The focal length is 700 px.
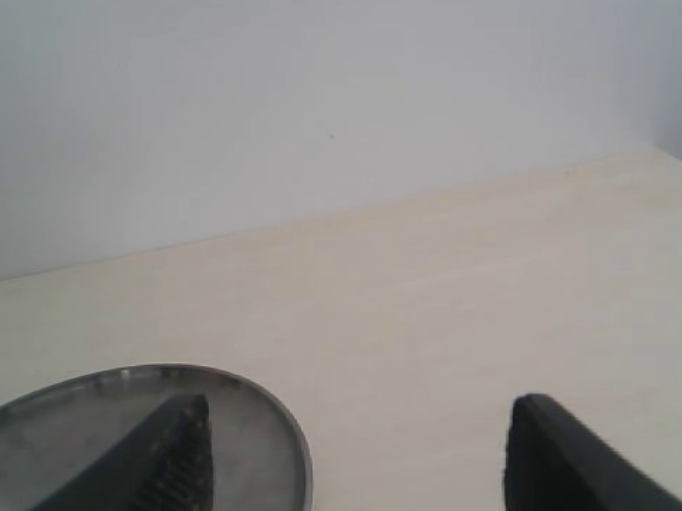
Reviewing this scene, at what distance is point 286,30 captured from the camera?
62.8cm

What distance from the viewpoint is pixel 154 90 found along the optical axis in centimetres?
63.9

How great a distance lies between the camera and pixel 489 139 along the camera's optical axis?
0.717m

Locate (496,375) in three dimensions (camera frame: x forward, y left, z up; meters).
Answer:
(0.455, -0.101, -0.078)

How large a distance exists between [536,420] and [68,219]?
662 millimetres

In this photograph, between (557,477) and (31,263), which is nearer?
(557,477)

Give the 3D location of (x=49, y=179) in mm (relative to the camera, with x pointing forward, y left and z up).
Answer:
(669, 274, 72)

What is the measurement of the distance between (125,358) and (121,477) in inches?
18.88

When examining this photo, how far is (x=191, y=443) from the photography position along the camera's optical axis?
0.105 meters

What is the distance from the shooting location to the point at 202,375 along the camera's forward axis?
1.567 feet

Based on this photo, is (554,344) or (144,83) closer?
(554,344)

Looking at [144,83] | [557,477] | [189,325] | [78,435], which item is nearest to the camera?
[557,477]

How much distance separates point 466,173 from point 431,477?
414 millimetres

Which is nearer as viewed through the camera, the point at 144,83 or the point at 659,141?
the point at 144,83

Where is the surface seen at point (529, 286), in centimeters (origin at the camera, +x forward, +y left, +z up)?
(54.5, -14.7, -2.4)

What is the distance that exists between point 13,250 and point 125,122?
17.8 cm

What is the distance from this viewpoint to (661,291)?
1.676 feet

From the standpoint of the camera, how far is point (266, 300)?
1.937ft

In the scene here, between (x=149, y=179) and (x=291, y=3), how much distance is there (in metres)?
0.216

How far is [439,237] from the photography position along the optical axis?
642 millimetres

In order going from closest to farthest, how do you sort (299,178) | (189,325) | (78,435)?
(78,435)
(189,325)
(299,178)

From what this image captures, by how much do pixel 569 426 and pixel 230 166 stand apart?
615 mm

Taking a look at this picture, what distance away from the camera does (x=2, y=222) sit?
68.5 centimetres
